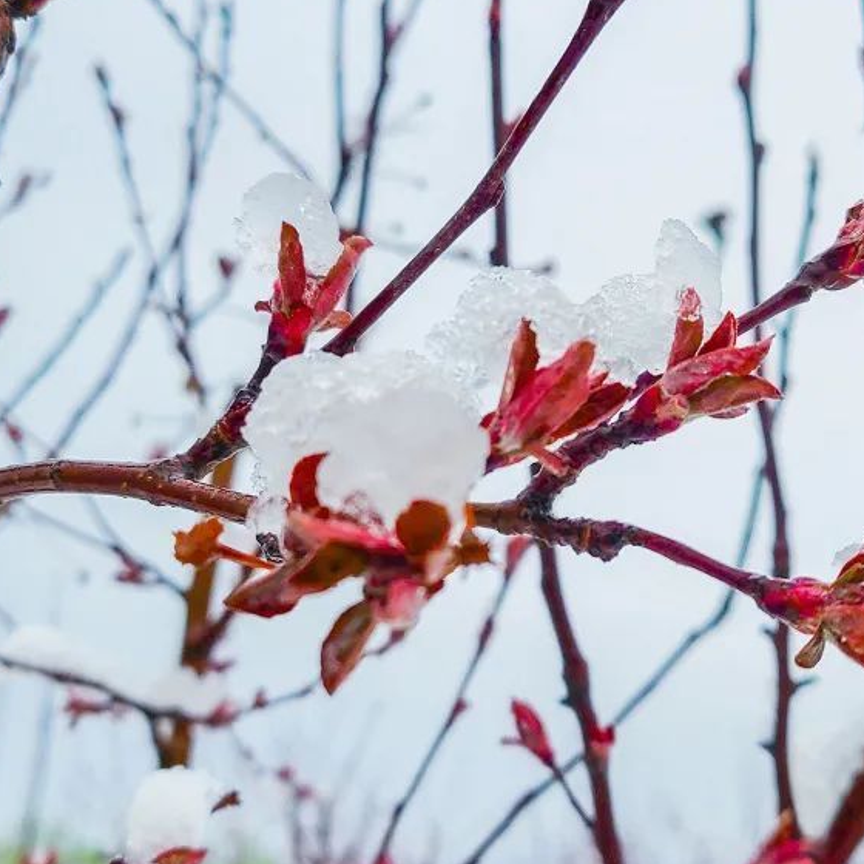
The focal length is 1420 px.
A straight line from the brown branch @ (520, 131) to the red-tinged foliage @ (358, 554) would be 6cm long.
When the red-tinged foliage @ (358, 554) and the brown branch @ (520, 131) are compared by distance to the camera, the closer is the red-tinged foliage.
